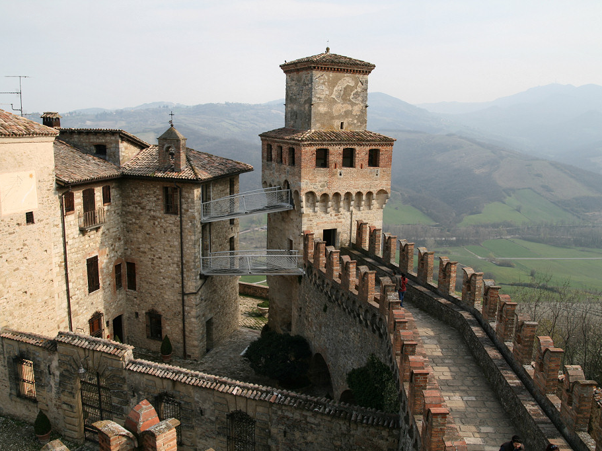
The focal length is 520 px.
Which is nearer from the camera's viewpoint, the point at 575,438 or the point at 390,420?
the point at 575,438

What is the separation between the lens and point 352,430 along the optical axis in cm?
1461

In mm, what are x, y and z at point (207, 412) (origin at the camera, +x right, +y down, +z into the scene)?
(-3092, 6163, 17096)

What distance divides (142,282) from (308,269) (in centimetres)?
820

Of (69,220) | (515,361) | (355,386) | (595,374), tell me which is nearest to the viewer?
(515,361)

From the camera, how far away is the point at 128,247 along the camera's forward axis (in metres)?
24.5

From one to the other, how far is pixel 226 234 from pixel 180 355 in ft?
20.7

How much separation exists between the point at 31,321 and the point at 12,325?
71 cm

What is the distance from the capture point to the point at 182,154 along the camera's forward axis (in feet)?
74.7

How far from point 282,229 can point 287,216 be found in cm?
102

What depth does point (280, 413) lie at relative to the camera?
1586 cm

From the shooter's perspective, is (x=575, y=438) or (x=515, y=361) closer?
(x=575, y=438)

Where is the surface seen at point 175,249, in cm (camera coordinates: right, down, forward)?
(-568, 108, 2348)

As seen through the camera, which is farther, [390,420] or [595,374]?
[595,374]

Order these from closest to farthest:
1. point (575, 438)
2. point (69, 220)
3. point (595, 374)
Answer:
point (575, 438) → point (69, 220) → point (595, 374)

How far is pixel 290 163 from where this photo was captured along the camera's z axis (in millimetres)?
23139

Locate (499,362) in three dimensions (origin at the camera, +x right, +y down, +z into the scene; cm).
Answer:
(502, 348, 1316)

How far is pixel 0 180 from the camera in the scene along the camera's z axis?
18.2 metres

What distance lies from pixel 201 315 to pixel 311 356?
5622 millimetres

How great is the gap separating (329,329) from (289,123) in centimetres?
1028

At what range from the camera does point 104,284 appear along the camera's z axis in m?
23.8

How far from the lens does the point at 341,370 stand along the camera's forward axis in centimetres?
1913

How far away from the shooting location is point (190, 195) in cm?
2264
